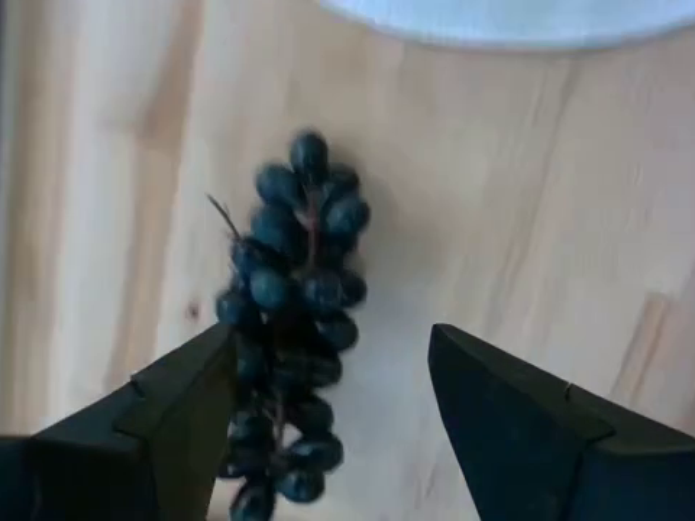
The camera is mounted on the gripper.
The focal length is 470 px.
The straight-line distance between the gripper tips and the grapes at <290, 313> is 8 cm.
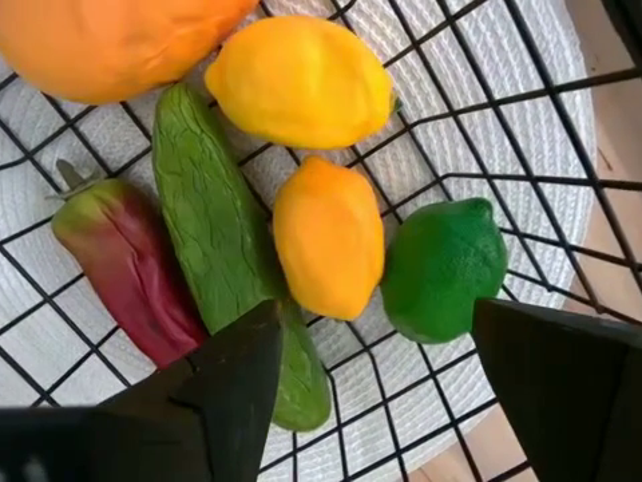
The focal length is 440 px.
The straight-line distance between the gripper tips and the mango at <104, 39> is 13 cm.
